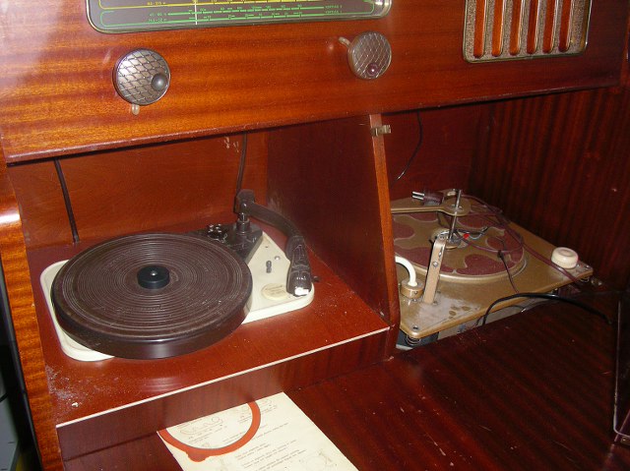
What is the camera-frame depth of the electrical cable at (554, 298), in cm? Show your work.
Edges: (481, 317), (608, 317)
Actual size across the view ≈ 18.5 cm
Apparent size = 608 − 481 = 127 px
Focal length ≈ 670 px
Depth = focal length × actual size / apparent size = 670 × 18.5 / 127 = 97.6 cm
